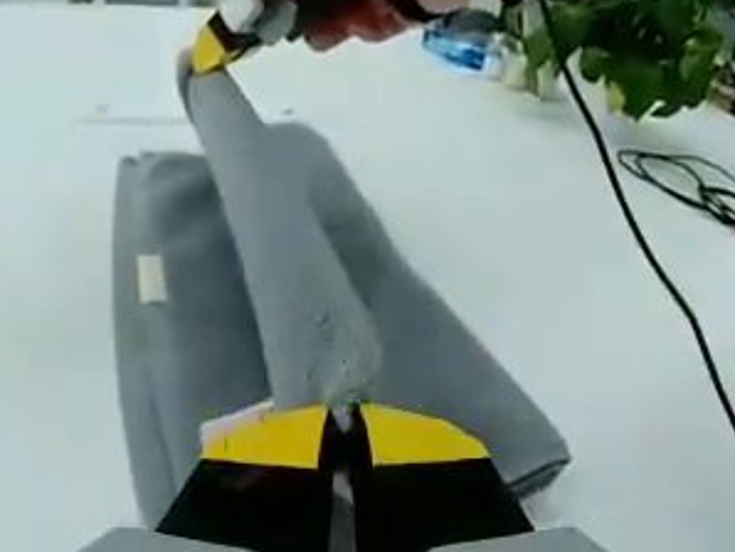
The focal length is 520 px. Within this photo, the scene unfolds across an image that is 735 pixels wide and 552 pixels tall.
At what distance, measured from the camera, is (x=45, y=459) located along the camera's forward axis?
18.6 centimetres

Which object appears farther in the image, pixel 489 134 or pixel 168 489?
pixel 489 134

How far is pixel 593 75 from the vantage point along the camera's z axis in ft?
2.222

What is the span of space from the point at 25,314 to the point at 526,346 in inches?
11.68

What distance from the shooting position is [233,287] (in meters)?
0.301

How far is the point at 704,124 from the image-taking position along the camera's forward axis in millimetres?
1130

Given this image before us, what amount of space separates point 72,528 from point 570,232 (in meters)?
0.448

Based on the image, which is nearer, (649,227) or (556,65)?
(649,227)

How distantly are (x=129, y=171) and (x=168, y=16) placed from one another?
646mm

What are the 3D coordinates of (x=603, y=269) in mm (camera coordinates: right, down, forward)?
(201, 1, 419)

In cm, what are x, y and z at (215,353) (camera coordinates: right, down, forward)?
(-7.7, 4.2, 26.1)

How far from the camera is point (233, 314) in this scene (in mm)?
285

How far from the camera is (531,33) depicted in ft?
2.537

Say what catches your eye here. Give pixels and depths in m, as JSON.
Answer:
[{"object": "grey towel", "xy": [408, 361], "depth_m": 0.273}]

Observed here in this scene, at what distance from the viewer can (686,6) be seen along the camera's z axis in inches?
24.12

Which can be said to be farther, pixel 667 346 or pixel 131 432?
pixel 667 346

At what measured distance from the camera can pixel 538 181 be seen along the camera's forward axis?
1.811 feet

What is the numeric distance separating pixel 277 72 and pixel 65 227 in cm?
44.5
